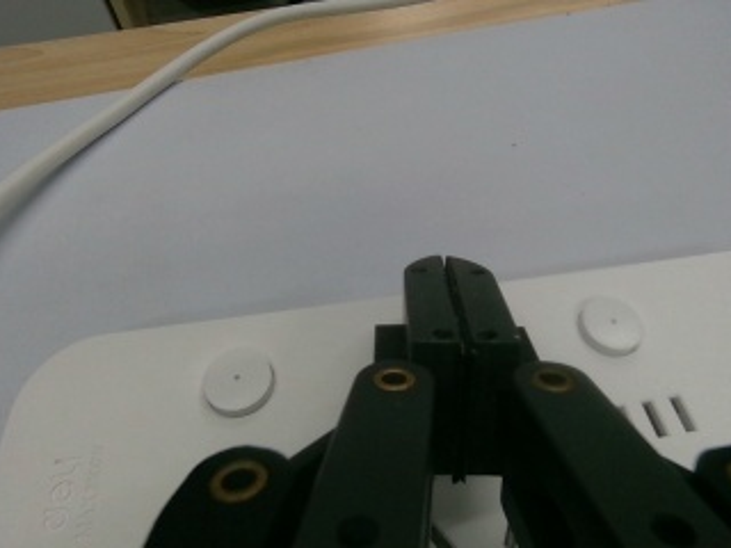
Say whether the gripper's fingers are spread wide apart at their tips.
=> No, they are together.
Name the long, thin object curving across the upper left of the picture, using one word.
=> Cable
Where along the depth axis is the point at (581, 101), counting from the camera? Give it in cm.
=> About 21.1 cm.
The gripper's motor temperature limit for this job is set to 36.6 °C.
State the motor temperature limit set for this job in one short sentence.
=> The motor temperature limit is 36.6 °C.
Depth-wise, which is further back, the point at (304, 252) or the point at (261, 387)?
=> The point at (304, 252).
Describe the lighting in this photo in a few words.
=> Dim and somewhat dull.
Could you check which is nearer to the camera, the white power strip located at (638, 377) or the point at (28, 245)?
=> The white power strip located at (638, 377).
